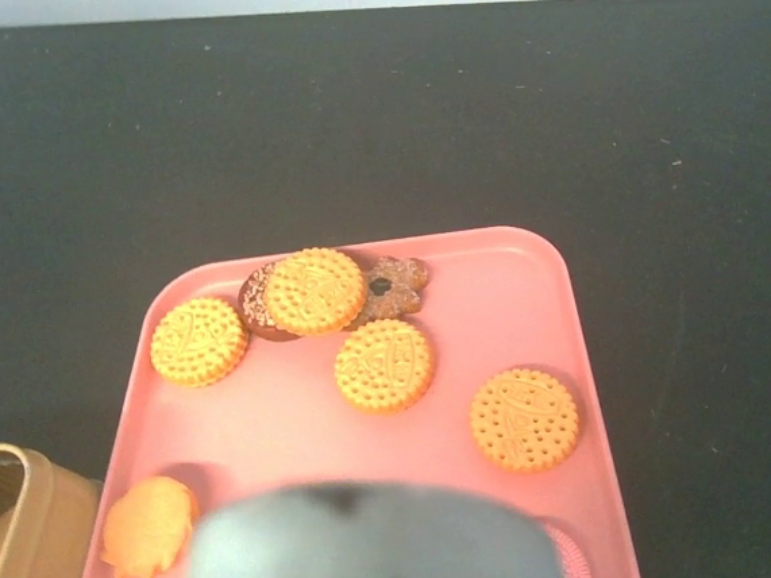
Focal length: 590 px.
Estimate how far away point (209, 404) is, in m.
0.282
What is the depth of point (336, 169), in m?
0.367
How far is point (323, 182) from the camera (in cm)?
36.1
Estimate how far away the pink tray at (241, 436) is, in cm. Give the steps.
True span ≈ 22.0 cm
Opposite edges: (122, 419), (601, 419)
Span in pixels = 601 − 122 = 479 px
Distance = focal length × true span ÷ span in pixels = 590 × 22.0 ÷ 479 = 27.1 cm
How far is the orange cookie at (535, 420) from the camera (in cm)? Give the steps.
True span ≈ 4.6 cm
Opposite edges: (470, 420), (578, 420)
Span in pixels = 578 − 470 = 108 px
Distance = focal length × true span ÷ span in pixels = 590 × 4.6 ÷ 108 = 25.1 cm
